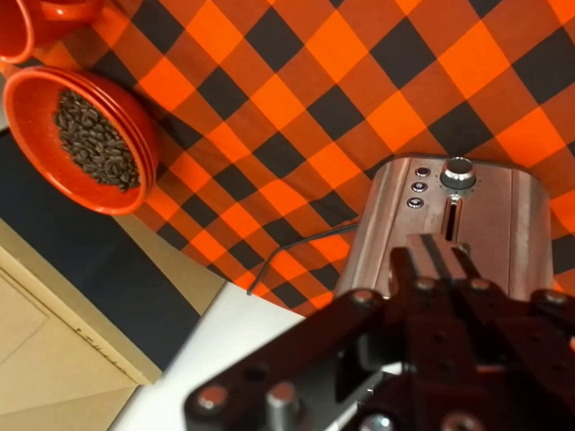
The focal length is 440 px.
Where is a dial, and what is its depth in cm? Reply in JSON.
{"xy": [458, 172], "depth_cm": 34.3}
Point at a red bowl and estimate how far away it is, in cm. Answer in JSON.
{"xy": [42, 137], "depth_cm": 48.6}
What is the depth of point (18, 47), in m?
0.385
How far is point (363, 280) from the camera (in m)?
0.302
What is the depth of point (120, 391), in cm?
91.2
